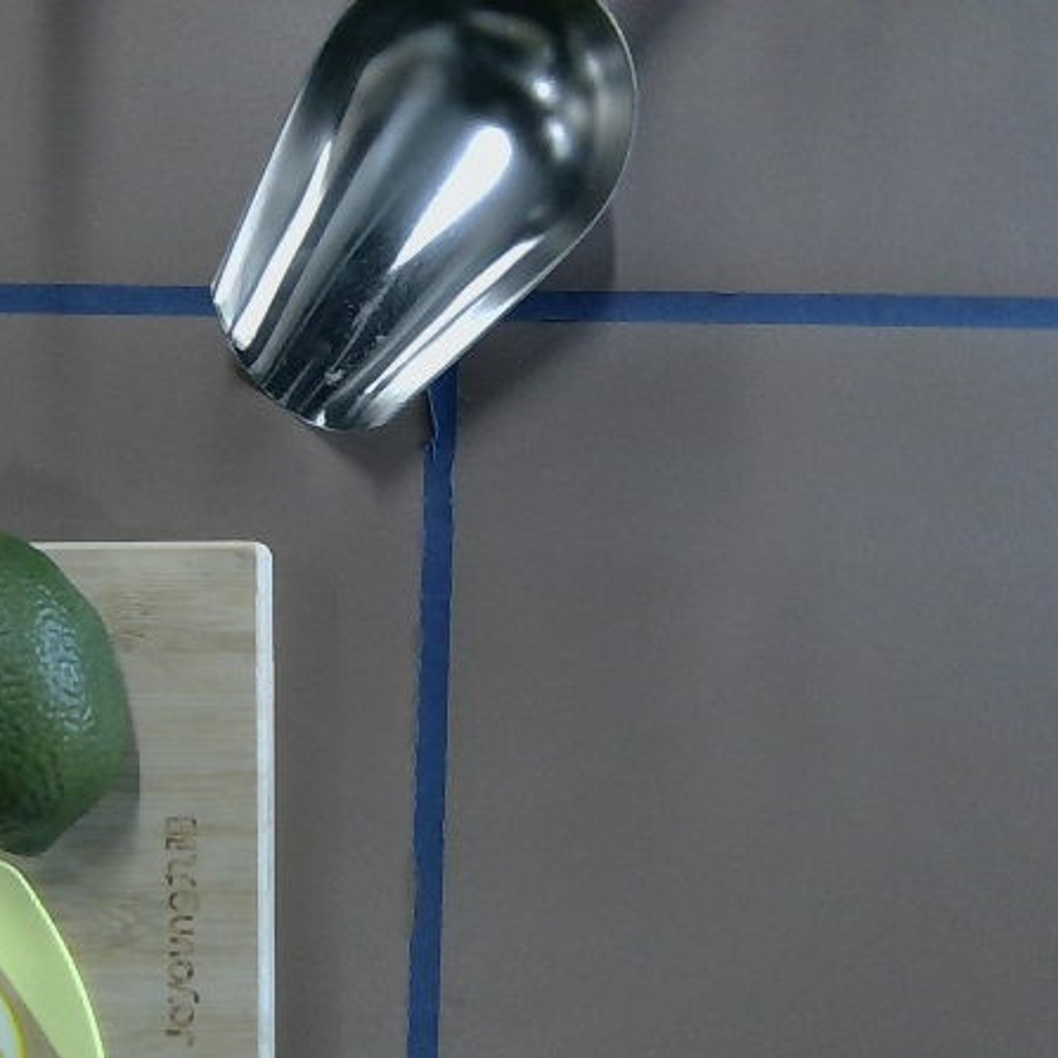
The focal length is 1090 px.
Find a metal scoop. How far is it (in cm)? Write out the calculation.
Position in the image: (453, 143)
Edges: (285, 126), (556, 262)
Span in pixels = sqrt((556 - 285)**2 + (262 - 126)**2) = 303 px
True span ~ 9.2 cm
Distance from the camera = focal length * true span / span in pixels = 1090 * 9.2 / 303 = 33.1 cm
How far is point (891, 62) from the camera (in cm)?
35.2
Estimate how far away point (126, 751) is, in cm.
34.5
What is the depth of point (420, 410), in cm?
35.8
